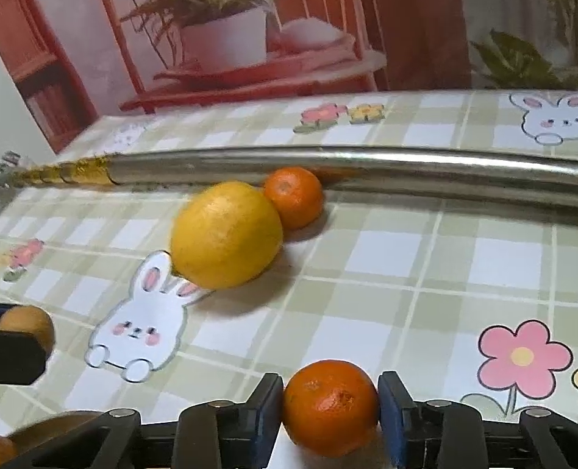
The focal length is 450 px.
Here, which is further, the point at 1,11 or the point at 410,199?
the point at 1,11

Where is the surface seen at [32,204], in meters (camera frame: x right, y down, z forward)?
(-0.301, -0.041, 0.475)

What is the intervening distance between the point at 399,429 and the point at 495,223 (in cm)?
16.9

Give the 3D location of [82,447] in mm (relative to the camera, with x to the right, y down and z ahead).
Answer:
(-41, 39, 74)

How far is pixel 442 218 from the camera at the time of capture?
24.9cm

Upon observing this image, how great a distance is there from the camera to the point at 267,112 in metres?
0.441

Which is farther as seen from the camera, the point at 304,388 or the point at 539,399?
the point at 539,399

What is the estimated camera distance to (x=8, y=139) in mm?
1206

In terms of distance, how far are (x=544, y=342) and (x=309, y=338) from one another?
0.110 meters

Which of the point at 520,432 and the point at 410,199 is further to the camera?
the point at 410,199

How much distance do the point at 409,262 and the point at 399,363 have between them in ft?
0.203

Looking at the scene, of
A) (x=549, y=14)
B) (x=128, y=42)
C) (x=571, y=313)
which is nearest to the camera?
(x=571, y=313)

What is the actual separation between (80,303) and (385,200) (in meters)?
0.220

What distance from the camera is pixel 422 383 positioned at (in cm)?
17.9

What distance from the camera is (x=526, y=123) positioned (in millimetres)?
299

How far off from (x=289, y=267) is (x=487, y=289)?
0.110 meters

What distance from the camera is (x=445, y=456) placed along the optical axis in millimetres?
71

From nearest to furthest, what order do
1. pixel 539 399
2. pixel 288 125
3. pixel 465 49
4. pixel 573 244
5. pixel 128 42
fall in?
pixel 539 399
pixel 573 244
pixel 288 125
pixel 465 49
pixel 128 42

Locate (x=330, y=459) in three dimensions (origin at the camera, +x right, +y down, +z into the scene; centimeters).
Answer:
(1.5, 9.0, 16.7)

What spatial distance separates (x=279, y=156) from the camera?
11.96 inches

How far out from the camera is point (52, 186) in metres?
0.492

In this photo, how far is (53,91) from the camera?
79.7cm

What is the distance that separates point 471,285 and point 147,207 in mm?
265
